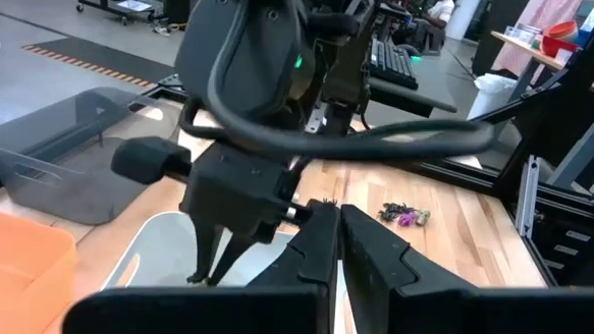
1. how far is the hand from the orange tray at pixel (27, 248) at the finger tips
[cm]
Around 33.2 centimetres
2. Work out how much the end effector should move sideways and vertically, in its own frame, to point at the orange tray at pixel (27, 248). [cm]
26.8 centimetres to the left, 12.1 centimetres down
